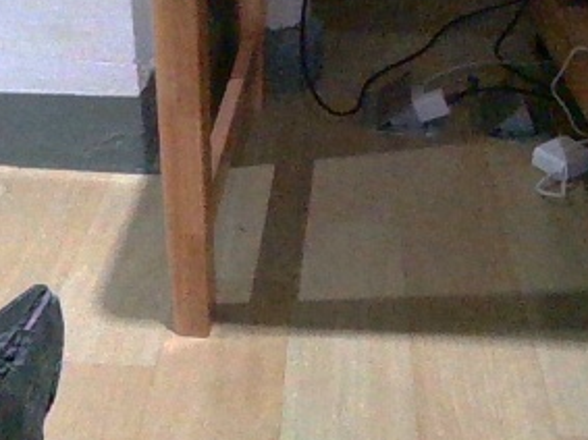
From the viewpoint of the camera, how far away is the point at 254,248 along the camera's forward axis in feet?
3.058

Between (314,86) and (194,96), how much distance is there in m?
0.591

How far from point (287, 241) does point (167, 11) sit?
0.369 m

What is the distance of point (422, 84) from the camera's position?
124.7cm

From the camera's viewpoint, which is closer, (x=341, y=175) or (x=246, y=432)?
(x=246, y=432)

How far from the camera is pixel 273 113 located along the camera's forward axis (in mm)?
1169

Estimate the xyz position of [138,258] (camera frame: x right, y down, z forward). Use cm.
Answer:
(-17.1, 4.1, 92.4)

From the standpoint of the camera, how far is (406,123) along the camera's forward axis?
3.786 feet

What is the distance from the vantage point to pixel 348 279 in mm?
896

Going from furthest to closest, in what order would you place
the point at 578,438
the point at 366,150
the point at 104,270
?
1. the point at 366,150
2. the point at 104,270
3. the point at 578,438

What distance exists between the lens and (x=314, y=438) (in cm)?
72.8

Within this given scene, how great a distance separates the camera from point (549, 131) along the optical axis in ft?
3.734

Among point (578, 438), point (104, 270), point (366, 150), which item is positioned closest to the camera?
point (578, 438)

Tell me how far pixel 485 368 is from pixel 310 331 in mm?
172

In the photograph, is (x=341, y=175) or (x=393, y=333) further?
(x=341, y=175)

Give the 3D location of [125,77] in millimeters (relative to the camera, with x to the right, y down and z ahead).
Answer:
(-221, -188, 1087)

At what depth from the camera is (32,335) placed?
0.091 metres

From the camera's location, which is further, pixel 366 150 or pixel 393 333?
pixel 366 150

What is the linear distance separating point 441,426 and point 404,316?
0.141 m

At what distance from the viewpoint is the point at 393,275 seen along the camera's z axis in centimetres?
90.3

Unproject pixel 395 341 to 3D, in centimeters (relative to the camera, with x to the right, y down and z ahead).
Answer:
(10.0, 11.8, 82.3)

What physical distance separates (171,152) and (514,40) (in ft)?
2.868

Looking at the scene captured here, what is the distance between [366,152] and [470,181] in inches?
5.59
